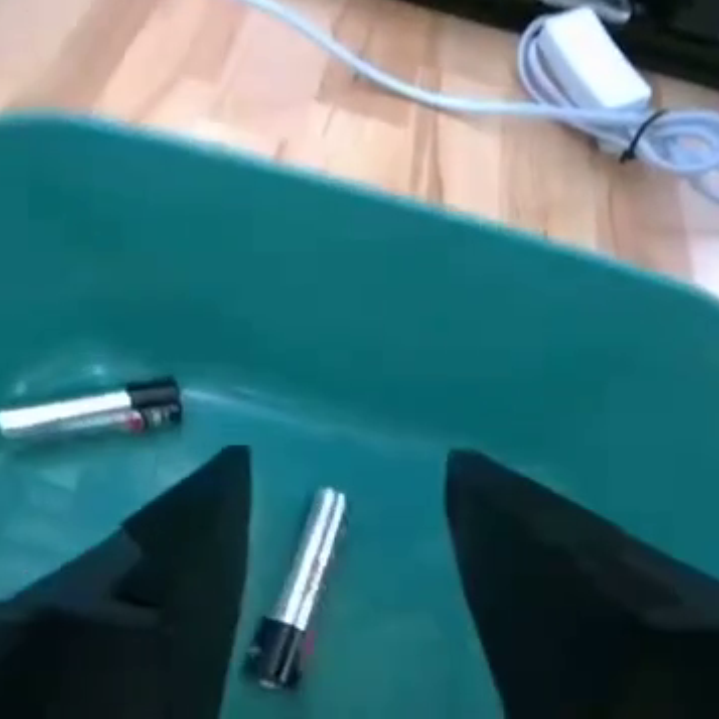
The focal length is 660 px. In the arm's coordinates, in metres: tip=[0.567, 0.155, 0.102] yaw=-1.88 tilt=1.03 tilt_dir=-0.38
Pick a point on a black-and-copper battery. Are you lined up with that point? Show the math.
Black-and-copper battery: at (274, 659)
Spot straight below the gripper: (306, 603)
Error right in the image ≈ -0.007 m
Error up in the image ≈ -0.013 m
Image right, in the arm's axes = (cos(yaw), sin(yaw)) = (cos(-1.88), sin(-1.88)) = (-0.304, -0.953)
Image up, in the arm's axes = (-sin(yaw), cos(yaw)) = (0.953, -0.304)
Move = error right · image right + error up · image up = -0.007 · (-0.304, -0.953) + (-0.013) · (0.953, -0.304) = (-0.010, 0.011) m
New position = tip + move = (0.567, 0.155) + (-0.010, 0.011) = (0.557, 0.166) m
Length of the move = √((-0.010)² + 0.011²) = 0.015 m
Lined up (within 0.02 m)? 0.015 < 0.02, so yes
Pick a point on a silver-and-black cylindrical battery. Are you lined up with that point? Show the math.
Silver-and-black cylindrical battery: at (139, 407)
Spot straight below the gripper: (306, 603)
Error right in the image ≈ -0.046 m
Error up in the image ≈ 0.047 m
Image right, in the arm's axes = (cos(yaw), sin(yaw)) = (cos(-1.88), sin(-1.88)) = (-0.304, -0.953)
Image up, in the arm's axes = (-sin(yaw), cos(yaw)) = (0.953, -0.304)
Move = error right · image right + error up · image up = -0.046 · (-0.304, -0.953) + 0.047 · (0.953, -0.304) = (0.059, 0.030) m
New position = tip + move = (0.567, 0.155) + (0.059, 0.030) = (0.626, 0.185) m
Length of the move = √(0.059² + 0.030²) = 0.066 m
Lined up (within 0.02 m)? 0.066 ≥ 0.02, so no
